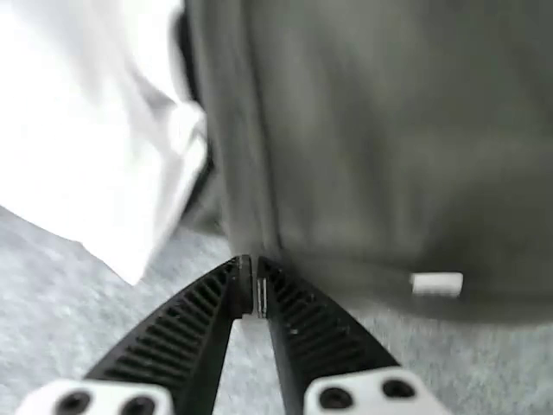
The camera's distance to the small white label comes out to 14 cm.
